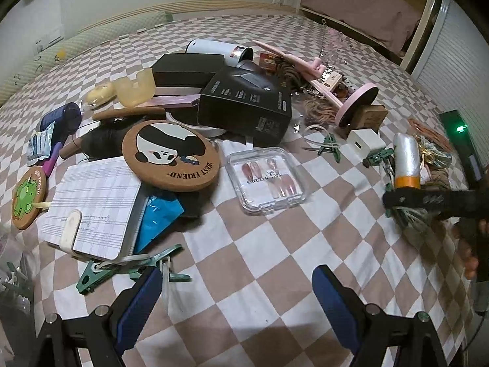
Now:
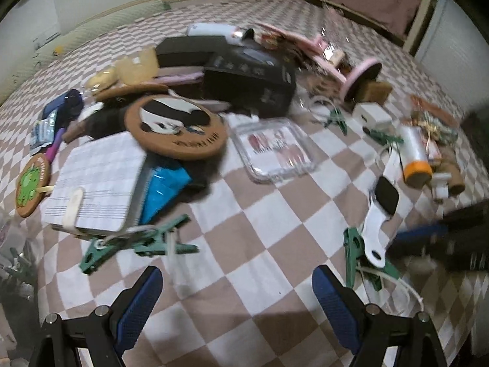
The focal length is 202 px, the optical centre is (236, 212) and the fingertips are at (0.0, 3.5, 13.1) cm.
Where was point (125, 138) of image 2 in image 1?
[121, 164]
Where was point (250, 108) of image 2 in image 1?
[244, 135]
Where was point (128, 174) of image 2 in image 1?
[123, 203]
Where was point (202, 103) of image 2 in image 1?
[197, 129]
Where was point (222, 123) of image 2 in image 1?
[216, 151]
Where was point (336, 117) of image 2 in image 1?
[330, 144]
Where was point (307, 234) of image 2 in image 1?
[295, 266]
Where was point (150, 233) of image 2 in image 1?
[144, 261]
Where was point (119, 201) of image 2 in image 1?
[115, 230]
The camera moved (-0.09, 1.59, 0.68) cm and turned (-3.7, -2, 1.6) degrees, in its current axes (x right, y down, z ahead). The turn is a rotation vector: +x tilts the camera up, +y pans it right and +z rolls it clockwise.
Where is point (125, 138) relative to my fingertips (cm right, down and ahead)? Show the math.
Same point in image 1: (121, 164)
Lens distortion: too large to triangulate
Estimated depth ≈ 16.5 cm
Right of the camera ≈ -10.8 cm
Down from the camera ≈ -7.1 cm
Offset = (right, down, depth) - fingertips = (-10.8, -7.1, 16.5) - (0.0, 3.5, 13.1) = (-10.8, -10.6, 3.4) cm
Between the fingers? no
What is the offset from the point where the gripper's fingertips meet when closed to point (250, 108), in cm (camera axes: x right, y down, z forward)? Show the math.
Same point in image 1: (244, 135)
Lens distortion: too large to triangulate
Estimated depth ≈ 21.4 cm
Right of the camera ≈ 1.6 cm
Down from the camera ≈ -12.1 cm
Offset = (right, down, depth) - fingertips = (1.6, -12.1, 21.4) - (0.0, 3.5, 13.1) = (1.6, -15.6, 8.3) cm
Between the fingers? no
